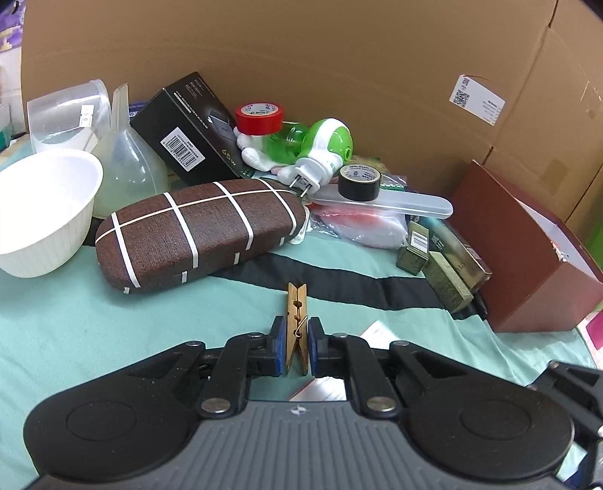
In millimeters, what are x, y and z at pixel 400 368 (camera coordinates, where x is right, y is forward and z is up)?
(33, 80, -36)

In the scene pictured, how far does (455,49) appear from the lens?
0.206m

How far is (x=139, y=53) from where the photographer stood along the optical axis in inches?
8.20

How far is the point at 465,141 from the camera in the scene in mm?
287

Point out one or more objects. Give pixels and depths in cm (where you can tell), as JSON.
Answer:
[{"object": "mint-green cloth", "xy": [75, 320], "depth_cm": 12.3}, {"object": "small wooden spring clothespin", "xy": [297, 324]}]

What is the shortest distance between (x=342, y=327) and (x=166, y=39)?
1.053 ft

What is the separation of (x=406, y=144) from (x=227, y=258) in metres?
0.251

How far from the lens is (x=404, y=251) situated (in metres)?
0.233

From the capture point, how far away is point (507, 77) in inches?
8.47

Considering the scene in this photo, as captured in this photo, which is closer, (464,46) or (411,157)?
(464,46)

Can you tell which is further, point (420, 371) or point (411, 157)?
point (411, 157)

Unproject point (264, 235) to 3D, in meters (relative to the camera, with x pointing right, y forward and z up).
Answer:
(-0.022, 0.185, 0.014)

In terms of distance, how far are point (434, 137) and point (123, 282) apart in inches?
13.42

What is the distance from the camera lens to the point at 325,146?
228 mm

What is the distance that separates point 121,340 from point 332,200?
0.199m

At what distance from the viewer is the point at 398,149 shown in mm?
304

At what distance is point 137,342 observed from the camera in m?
0.131

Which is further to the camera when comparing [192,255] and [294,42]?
[294,42]
